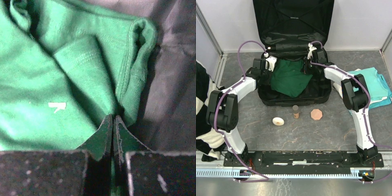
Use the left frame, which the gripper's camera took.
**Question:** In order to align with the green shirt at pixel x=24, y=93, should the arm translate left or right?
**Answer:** Pretty sure it's left.

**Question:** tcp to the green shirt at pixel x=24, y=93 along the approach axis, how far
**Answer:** Looks like 1.1 in.

